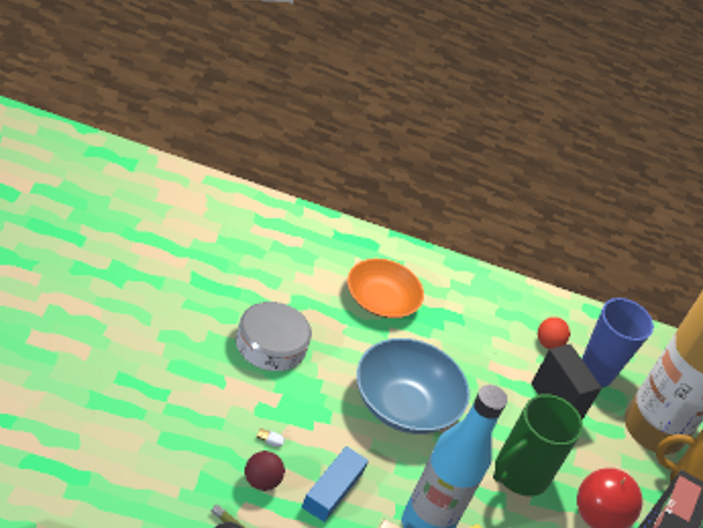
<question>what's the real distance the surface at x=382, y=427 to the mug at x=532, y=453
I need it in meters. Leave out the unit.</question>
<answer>0.18</answer>
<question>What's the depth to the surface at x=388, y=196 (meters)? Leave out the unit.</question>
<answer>2.87</answer>
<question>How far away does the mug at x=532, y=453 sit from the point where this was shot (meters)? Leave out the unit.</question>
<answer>1.40</answer>
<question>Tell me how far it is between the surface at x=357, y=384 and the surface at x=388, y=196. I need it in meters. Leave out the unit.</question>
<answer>1.44</answer>
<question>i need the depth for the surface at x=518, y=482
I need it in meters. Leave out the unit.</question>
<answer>1.44</answer>
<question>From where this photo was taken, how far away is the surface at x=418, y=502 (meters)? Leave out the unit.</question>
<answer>1.34</answer>
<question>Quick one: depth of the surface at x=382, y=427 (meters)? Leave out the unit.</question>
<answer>1.47</answer>
